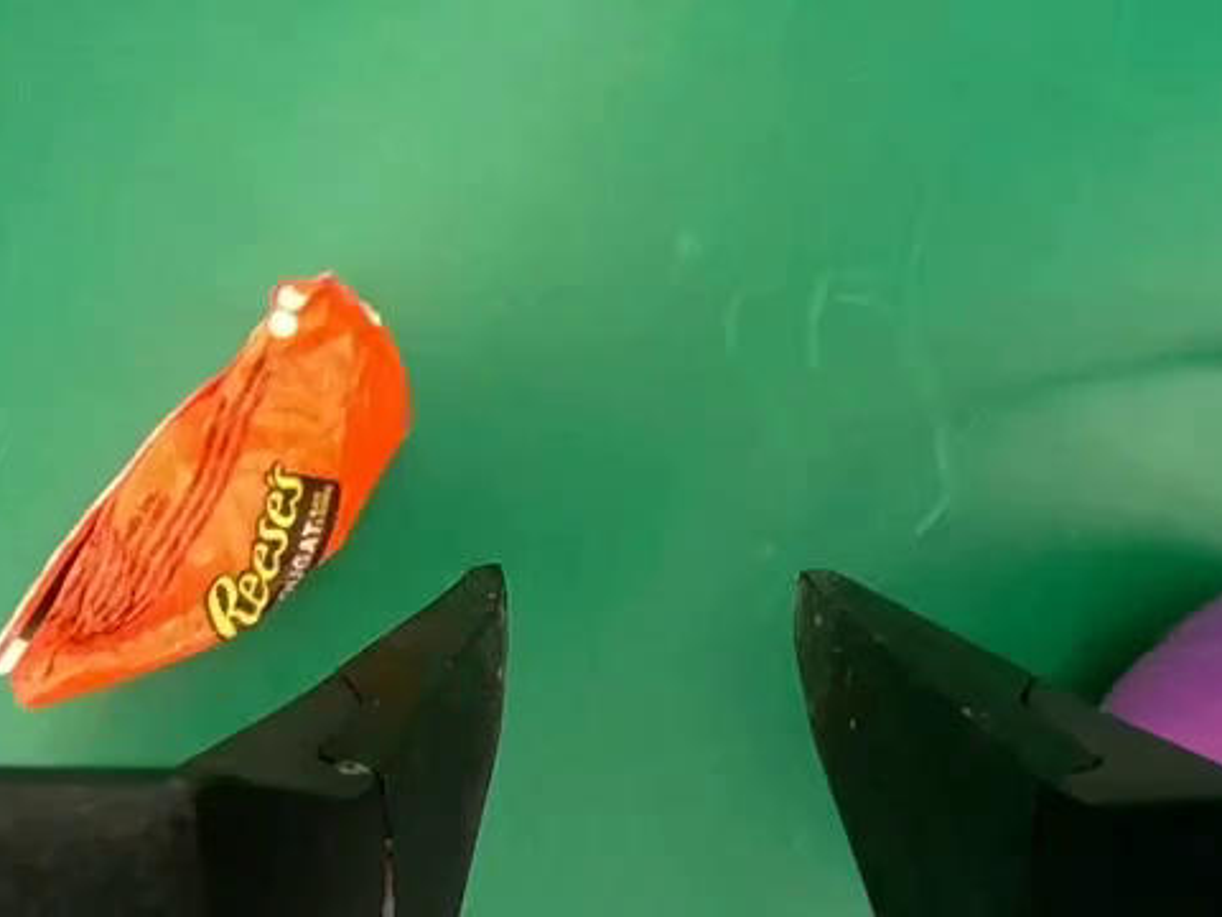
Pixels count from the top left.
the orange-red candy wrapper long side: 8 cm
estimated width of the orange-red candy wrapper: 3 cm
camera-to-orange-red candy wrapper distance: 13 cm
